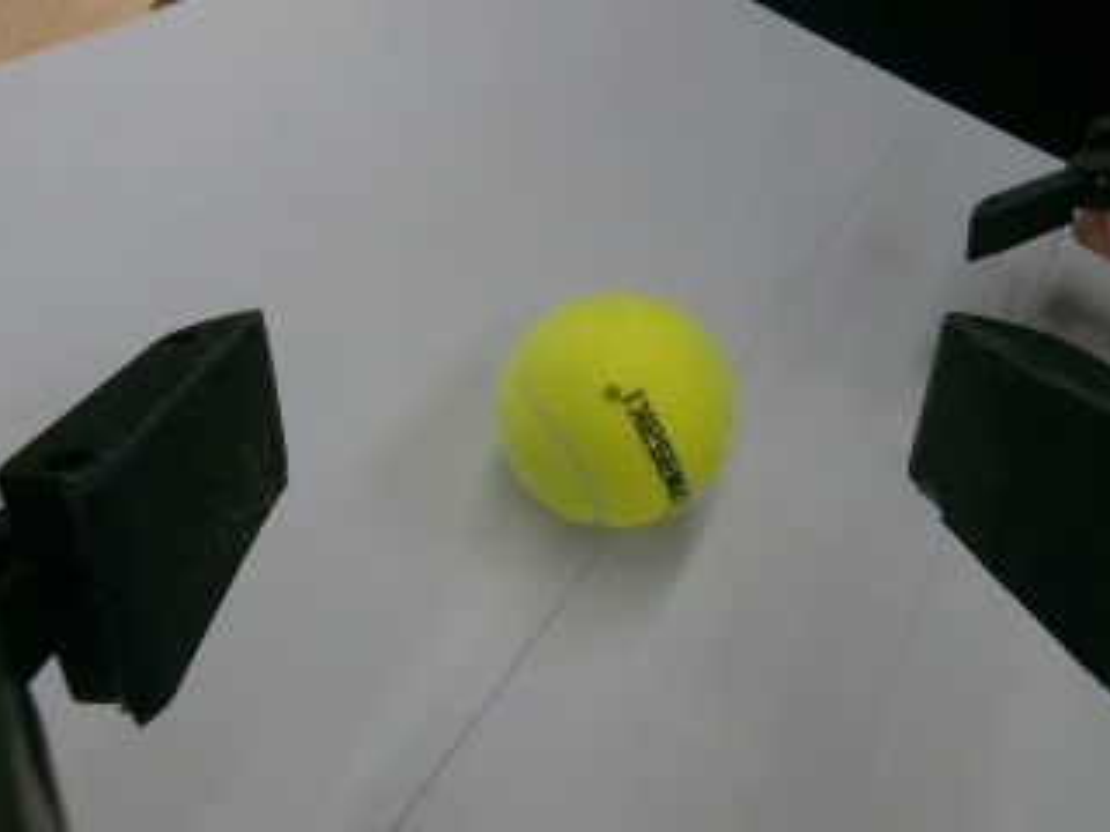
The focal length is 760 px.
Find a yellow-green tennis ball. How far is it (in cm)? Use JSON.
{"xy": [615, 383], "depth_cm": 18.5}
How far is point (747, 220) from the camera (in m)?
0.336
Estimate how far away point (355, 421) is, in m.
0.235
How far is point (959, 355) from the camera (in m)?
0.091
